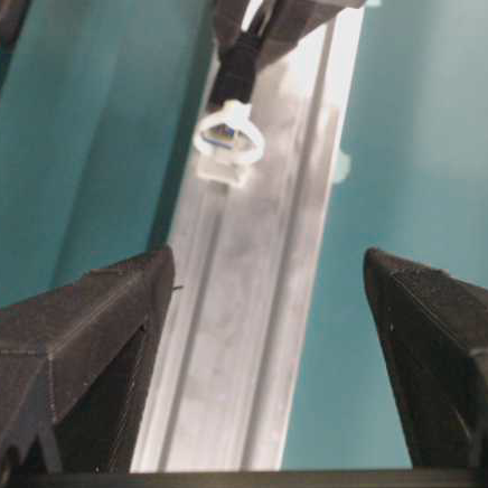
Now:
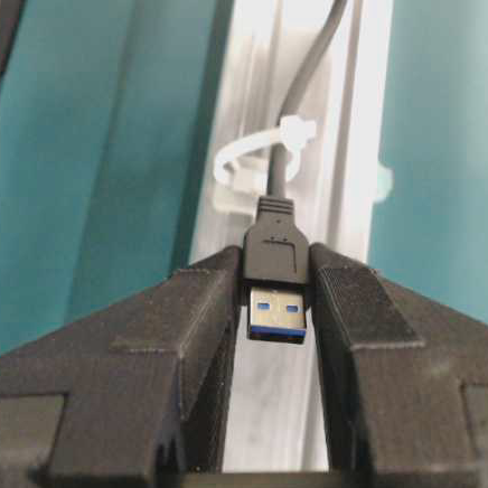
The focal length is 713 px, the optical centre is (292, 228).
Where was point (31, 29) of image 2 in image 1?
[43, 2]
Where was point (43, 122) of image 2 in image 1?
[49, 87]
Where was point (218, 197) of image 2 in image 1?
[202, 167]
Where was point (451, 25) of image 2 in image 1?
[413, 34]
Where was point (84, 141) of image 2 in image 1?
[84, 107]
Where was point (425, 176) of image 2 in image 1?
[379, 164]
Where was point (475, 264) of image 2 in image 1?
[414, 243]
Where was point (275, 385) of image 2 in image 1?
[238, 329]
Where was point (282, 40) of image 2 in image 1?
hidden
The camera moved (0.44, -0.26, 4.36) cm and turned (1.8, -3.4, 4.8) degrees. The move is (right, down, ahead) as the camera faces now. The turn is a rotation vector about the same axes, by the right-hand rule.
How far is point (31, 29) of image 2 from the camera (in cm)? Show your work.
Match in image 1: (43, 2)
Lens distortion: small
Corrected for the turn = (43, 2) rotated by (-1.8, 3.4, -4.8) degrees = (75, 50)
Parallax in x = 75 - 31 = 44 px
Pixels from centre = 75 - 292 = -217 px
Depth = (focal length * move right - pixels from centre * move ahead) / parallax = (713 * 0.44 - (-217) * 4.36) / 44 = (313.72 - (-946.12)) / 44 = 1259.84 / 44 = 28.6 cm
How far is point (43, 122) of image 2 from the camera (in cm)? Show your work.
Match in image 1: (49, 87)
Lens distortion: small
Corrected for the turn = (49, 87) rotated by (-1.8, 3.4, -4.8) degrees = (87, 131)
Parallax in x = 87 - 43 = 44 px
Pixels from centre = 87 - 292 = -205 px
Depth = (focal length * move right - pixels from centre * move ahead) / parallax = (713 * 0.44 - (-205) * 4.36) / 44 = (313.72 - (-893.8)) / 44 = 1207.52 / 44 = 27.4 cm
